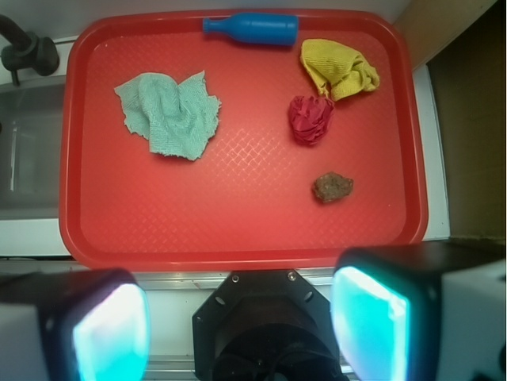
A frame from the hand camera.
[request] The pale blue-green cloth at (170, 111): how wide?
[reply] ~11.4 centimeters
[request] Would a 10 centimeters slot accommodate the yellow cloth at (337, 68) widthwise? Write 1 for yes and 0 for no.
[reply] 1
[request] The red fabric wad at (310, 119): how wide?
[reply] ~4.8 centimeters
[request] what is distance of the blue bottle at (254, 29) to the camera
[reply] ~30.4 centimeters
